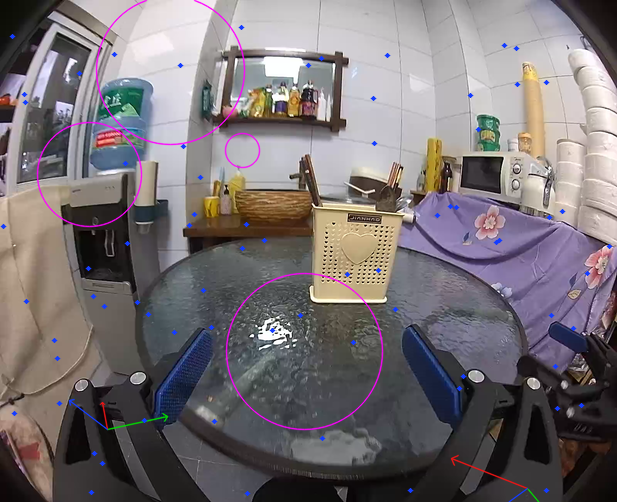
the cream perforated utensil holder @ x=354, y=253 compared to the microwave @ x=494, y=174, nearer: The cream perforated utensil holder.
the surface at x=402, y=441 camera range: 15 cm.
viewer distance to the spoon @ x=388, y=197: 37 cm.
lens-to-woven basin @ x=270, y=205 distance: 96 cm.
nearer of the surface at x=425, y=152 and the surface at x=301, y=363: The surface at x=301, y=363.
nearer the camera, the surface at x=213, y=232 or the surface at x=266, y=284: The surface at x=266, y=284.
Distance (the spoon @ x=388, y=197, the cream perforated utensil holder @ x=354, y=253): 12 cm.
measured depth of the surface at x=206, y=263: 54 cm.
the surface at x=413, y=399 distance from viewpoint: 20 cm.
